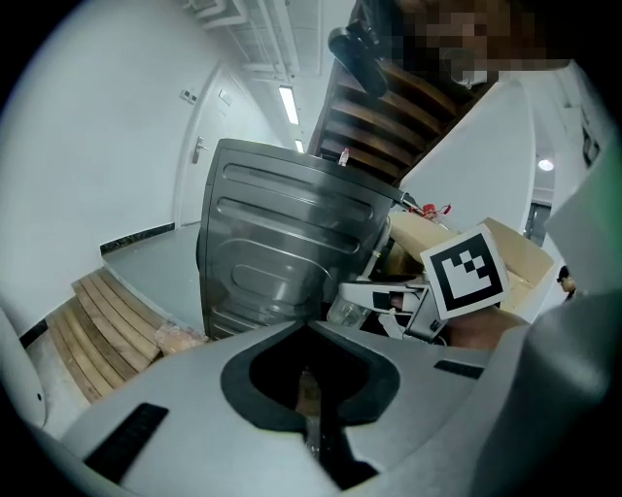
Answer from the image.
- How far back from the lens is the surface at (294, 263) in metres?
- around 0.41 metres
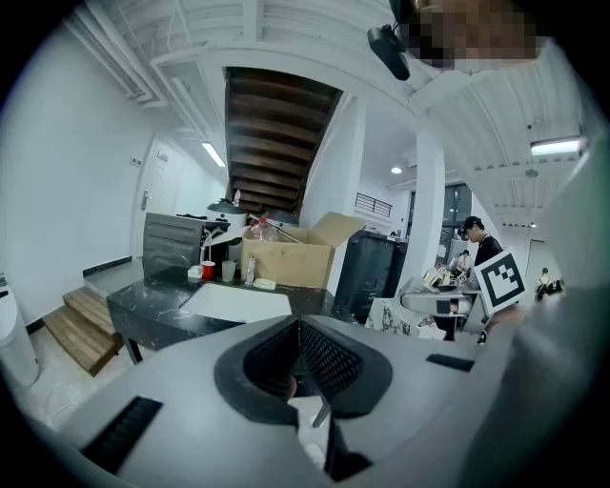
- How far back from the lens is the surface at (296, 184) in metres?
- around 2.38 metres
